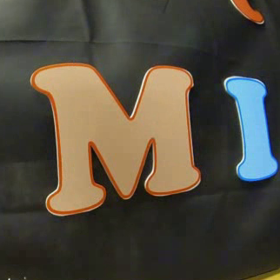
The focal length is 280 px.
direct distance the surface at (205, 83)–the surface at (123, 207) - 39.7 cm.
estimated depth of the surface at (205, 83) - 68.5 cm.
camera depth of the surface at (151, 215) - 59.2 cm.
camera-to-surface at (12, 195) distance - 48.1 cm.
